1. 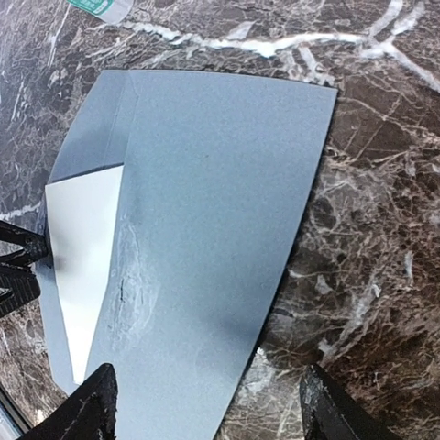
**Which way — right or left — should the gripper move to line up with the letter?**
Left.

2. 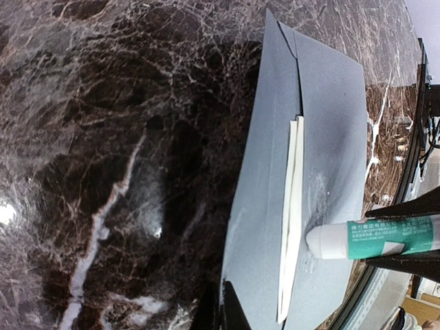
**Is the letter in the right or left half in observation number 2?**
Right.

